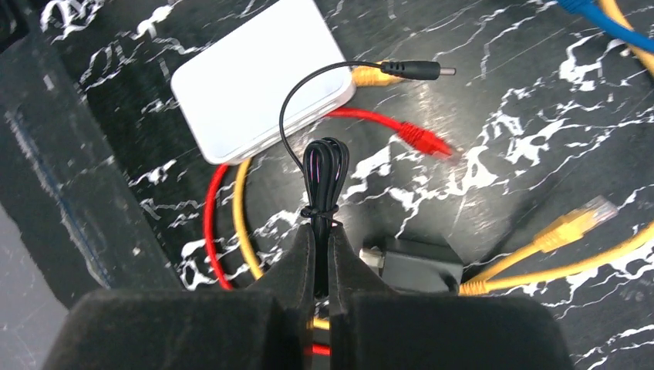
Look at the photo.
Query: Tell me the depth offset from the point at (584, 159) to the point at (200, 160). (Unit: inches)
Result: Approx. 1.6 inches
Query: Which has the larger distance to the camera, the point at (320, 85) or the point at (592, 288)?
Result: The point at (592, 288)
Query: Estimate the camera's range to the point at (534, 84). (Unit: inches)
Result: Approx. 8.2 inches
Query: Find the distance between the point at (445, 65) and the camera. (Unit: inches)
Result: Approx. 8.4 inches
Query: Can you measure the point at (320, 85) to the point at (200, 160)? (Unit: inches)
Result: Approx. 4.5 inches
Query: Tell me how far into the scene the point at (325, 61) sits, measured from the camera. (Unit: inches)
Result: Approx. 7.7 inches
Query: Give the 3D distance separating the point at (325, 61) and the point at (534, 84). (Unit: inches)
Result: Approx. 5.2 inches
